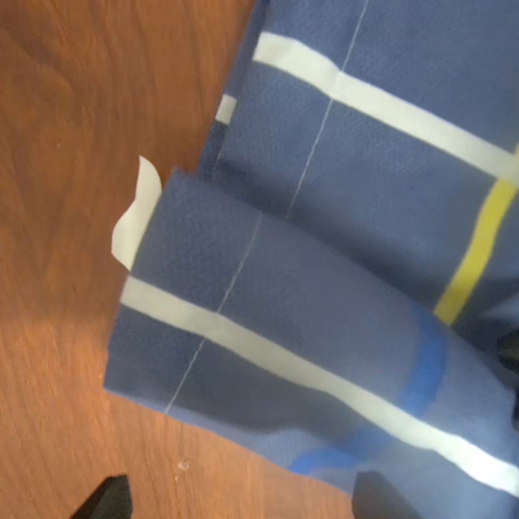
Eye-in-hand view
From the wrist camera view, is the white label on the gripper's left side?
a: Yes b: No
a
Distance from the jaw tips to the white label along the approach axis?
a: 115 millimetres b: 191 millimetres c: 69 millimetres d: 318 millimetres
c
How much up-down offset separates the white label from the TCP's approach line in the tool frame?
a: up: 50 millimetres b: down: 50 millimetres
a
